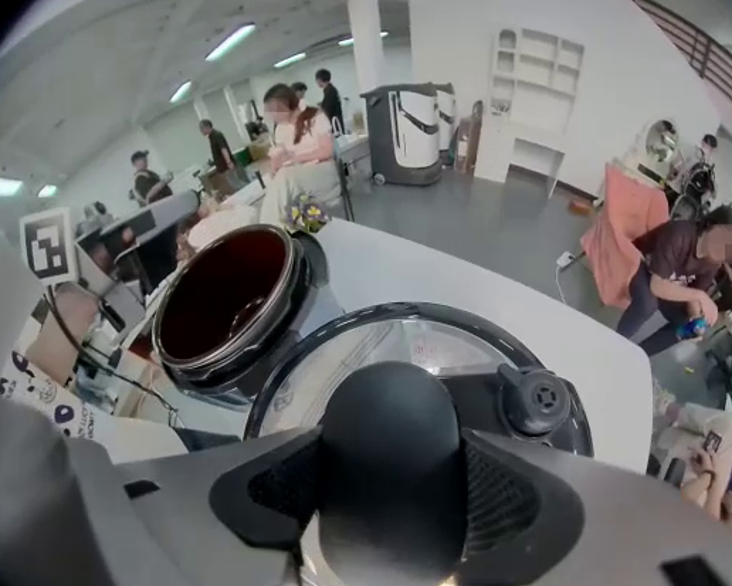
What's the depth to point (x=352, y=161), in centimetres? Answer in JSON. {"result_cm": 239.4}
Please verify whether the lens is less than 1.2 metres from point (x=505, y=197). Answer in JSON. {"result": false}
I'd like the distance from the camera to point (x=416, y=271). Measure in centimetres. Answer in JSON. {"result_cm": 47.6}
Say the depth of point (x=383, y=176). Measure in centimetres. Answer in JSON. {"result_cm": 238.2}
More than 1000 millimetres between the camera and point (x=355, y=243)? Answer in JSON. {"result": false}
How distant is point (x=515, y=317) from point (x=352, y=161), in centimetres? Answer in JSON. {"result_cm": 262.8}
